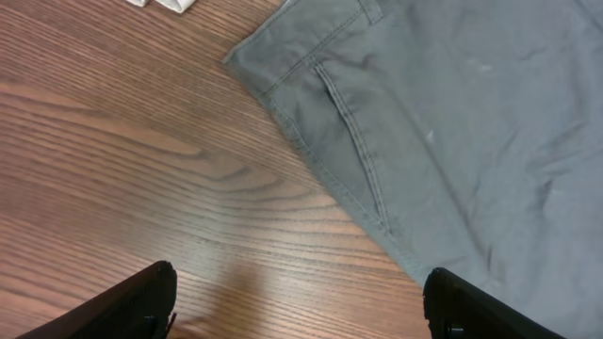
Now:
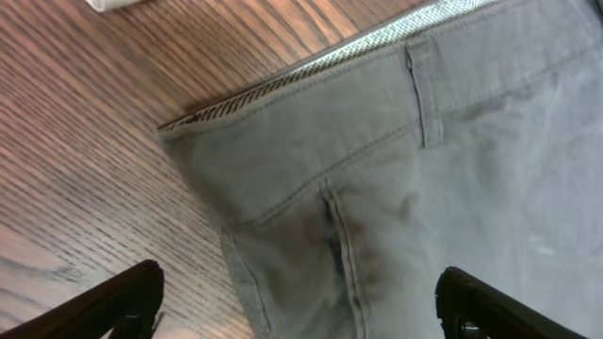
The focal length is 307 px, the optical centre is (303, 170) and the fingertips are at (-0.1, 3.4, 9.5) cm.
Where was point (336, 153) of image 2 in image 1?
[313, 42]
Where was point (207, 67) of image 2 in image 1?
[236, 23]
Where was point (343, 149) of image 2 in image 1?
[316, 39]
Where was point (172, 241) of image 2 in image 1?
[247, 125]
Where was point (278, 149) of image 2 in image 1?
[279, 47]
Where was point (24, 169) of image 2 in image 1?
[170, 106]
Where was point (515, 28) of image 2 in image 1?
out of view
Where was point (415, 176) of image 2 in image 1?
[369, 43]
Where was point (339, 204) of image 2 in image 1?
[322, 67]
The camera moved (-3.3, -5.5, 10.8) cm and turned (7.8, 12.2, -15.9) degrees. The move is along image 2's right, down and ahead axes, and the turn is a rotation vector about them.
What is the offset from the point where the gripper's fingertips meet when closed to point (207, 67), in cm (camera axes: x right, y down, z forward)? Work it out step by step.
In image 1: (236, 23)
Lens distortion: small
With the camera's turn undone = (236, 23) rotated by (-7.8, -12.2, 15.9) degrees = (209, 43)
Parallax in y = 43 - 67 = -24 px
Pixels from centre = 43 - 170 = -127 px
Depth = (focal length * move down - pixels from centre * move ahead) / parallax = (307 * (-5.5) - (-127) * 10.8) / (-24) = (-1688.5 - (-1371.6)) / (-24) = -316.9 / (-24) = 13.2 cm
Right of the camera = (x - centre x) * depth / focal length = (207 - 303) * 13.2 / 307 = -4.1 cm
Down from the camera = (y - centre y) * depth / focal length = (67 - 170) * 13.2 / 307 = -4.4 cm
From the fingertips = (right, down, depth) - fingertips = (-4.1, -4.4, 13.2) - (-0.1, 3.4, 9.5) = (-4.0, -7.8, 3.7) cm
Between the fingers? no
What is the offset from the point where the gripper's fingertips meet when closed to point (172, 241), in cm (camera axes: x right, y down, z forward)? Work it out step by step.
In image 1: (247, 125)
Lens distortion: small
With the camera's turn undone = (247, 125) rotated by (-7.8, -12.2, 15.9) degrees = (187, 142)
Parallax in y = 142 - 241 = -99 px
Pixels from centre = 142 - 170 = -28 px
Depth = (focal length * move down - pixels from centre * move ahead) / parallax = (307 * (-5.5) - (-28) * 10.8) / (-99) = (-1688.5 - (-302.4)) / (-99) = -1386.1 / (-99) = 14.0 cm
Right of the camera = (x - centre x) * depth / focal length = (172 - 303) * 14.0 / 307 = -6.0 cm
Down from the camera = (y - centre y) * depth / focal length = (241 - 170) * 14.0 / 307 = 3.2 cm
From the fingertips = (right, down, depth) - fingertips = (-6.0, 3.2, 14.0) - (-0.1, 3.4, 9.5) = (-5.9, -0.2, 4.5) cm
Between the fingers? no
